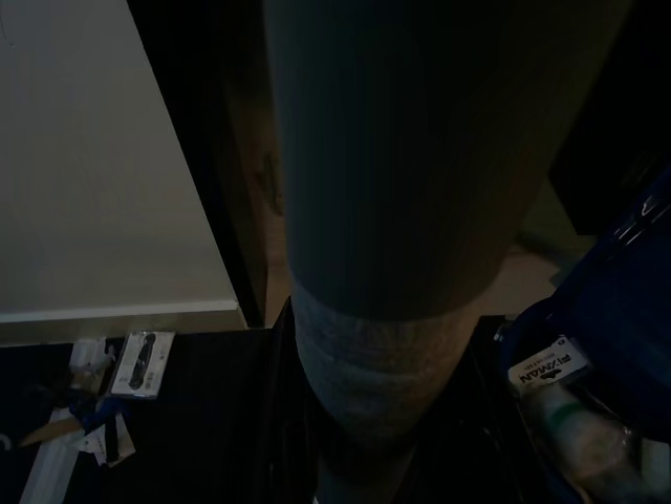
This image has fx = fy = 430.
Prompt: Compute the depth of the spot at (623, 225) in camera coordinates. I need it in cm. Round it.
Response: About 47 centimetres from the camera.

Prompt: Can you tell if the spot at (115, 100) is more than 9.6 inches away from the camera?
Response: Yes

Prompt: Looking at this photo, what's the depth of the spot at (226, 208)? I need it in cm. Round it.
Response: Looks like 57 centimetres.

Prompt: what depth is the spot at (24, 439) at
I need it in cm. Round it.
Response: Looks like 69 centimetres.

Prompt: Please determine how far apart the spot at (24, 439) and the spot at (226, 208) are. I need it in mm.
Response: Roughly 529 millimetres.

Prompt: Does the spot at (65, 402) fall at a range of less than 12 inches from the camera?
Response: No

